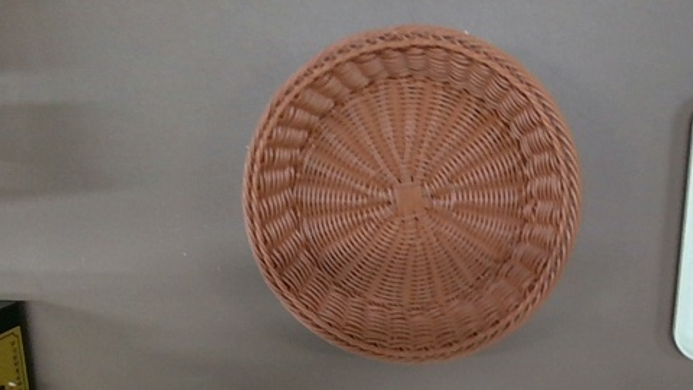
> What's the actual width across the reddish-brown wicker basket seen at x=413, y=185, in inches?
Close to 11 inches.
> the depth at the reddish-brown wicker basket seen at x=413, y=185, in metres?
The depth is 0.53 metres.
